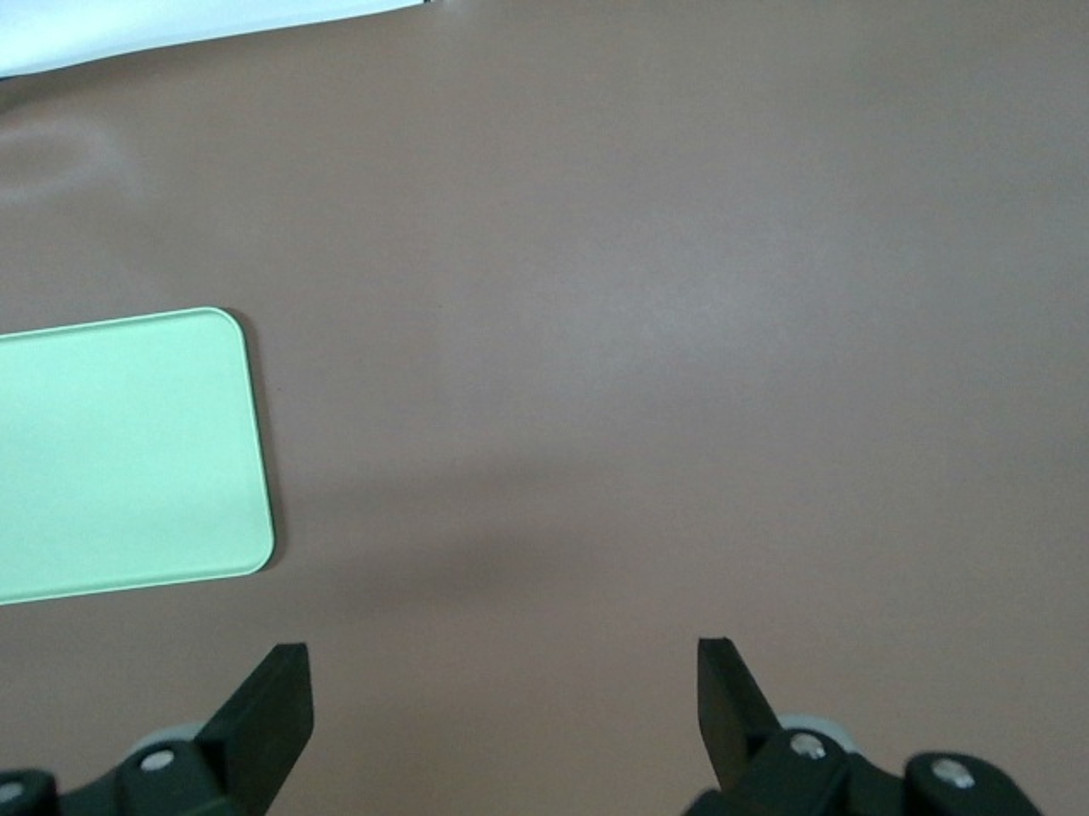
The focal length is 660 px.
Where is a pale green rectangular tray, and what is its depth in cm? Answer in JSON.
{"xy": [133, 471], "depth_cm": 64.9}
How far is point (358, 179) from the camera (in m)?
0.632
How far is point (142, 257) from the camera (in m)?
0.643
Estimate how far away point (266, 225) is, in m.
0.637
